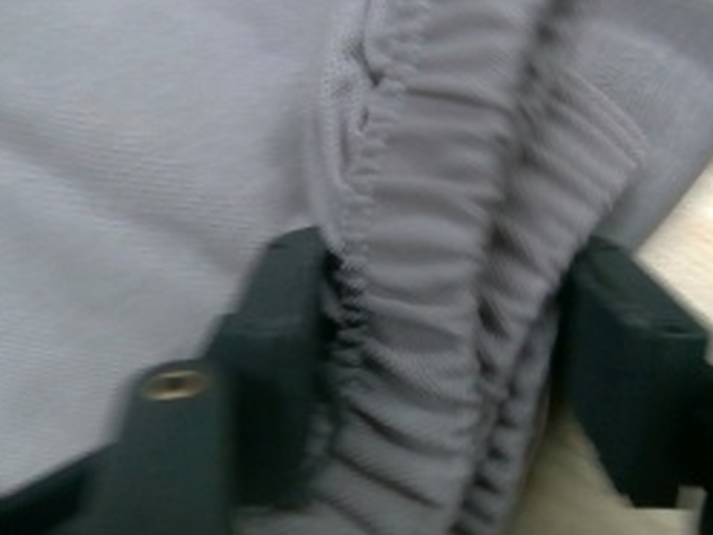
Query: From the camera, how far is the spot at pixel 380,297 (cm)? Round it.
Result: 8 cm.
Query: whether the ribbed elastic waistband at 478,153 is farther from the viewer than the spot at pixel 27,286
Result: No.
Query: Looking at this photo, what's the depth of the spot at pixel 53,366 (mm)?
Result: 97 mm.
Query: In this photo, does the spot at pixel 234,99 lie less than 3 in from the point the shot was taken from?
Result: No.
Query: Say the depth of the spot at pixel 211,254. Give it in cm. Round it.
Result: 10 cm.
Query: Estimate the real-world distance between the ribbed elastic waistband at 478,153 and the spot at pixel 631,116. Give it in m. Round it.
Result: 0.03 m.
